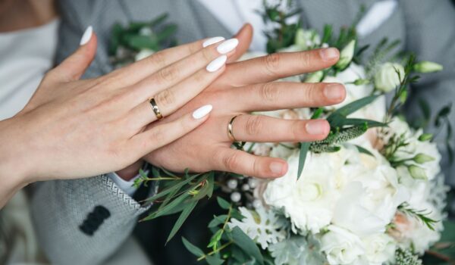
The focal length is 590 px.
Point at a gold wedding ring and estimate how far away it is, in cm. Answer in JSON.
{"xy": [231, 133], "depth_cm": 39.3}
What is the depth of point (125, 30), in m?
0.530
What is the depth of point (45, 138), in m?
0.400
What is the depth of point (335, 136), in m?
0.371
